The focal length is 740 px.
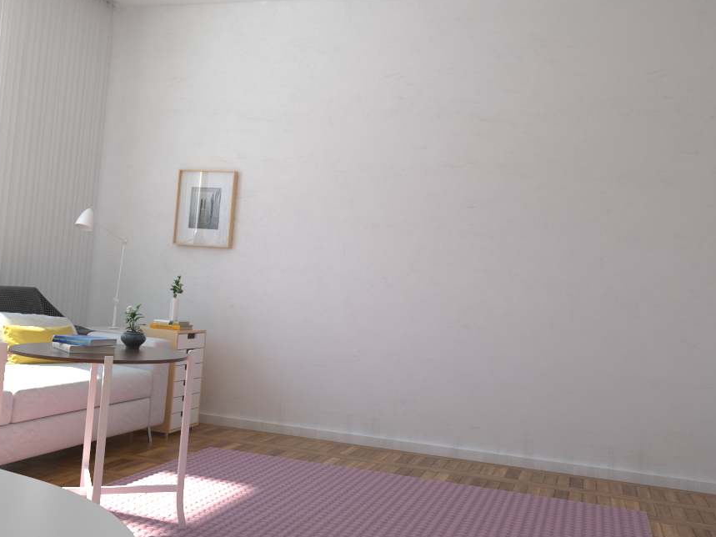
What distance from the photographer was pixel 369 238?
477 centimetres

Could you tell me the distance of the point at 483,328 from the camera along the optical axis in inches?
178

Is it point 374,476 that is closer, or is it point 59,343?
point 59,343

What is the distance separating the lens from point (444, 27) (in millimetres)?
4690

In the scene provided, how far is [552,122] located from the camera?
175 inches

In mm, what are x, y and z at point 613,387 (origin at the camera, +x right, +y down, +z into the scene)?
(1485, 689, 4263)

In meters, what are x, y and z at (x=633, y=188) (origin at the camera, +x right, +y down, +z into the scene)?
(1.61, -0.47, 4.29)

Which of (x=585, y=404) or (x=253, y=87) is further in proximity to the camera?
(x=253, y=87)

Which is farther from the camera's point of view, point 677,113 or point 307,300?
point 307,300

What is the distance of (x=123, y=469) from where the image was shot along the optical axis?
3.69 metres

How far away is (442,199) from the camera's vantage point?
4.63 meters

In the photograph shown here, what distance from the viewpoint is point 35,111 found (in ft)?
15.4

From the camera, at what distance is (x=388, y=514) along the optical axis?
10.5ft

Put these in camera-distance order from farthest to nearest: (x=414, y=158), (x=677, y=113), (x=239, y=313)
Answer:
(x=239, y=313) → (x=414, y=158) → (x=677, y=113)

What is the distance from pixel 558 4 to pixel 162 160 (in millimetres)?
2852

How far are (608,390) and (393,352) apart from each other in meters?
1.31

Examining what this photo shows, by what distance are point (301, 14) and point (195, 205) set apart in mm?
1485

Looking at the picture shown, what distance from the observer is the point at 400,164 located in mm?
4727

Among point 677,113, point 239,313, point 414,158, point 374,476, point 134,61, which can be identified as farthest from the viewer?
point 134,61

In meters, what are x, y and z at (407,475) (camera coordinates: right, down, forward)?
(0.26, 1.11, 3.98)

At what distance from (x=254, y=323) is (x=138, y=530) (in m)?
2.28

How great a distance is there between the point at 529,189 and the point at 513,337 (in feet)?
2.96

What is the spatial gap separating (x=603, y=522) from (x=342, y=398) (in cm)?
190
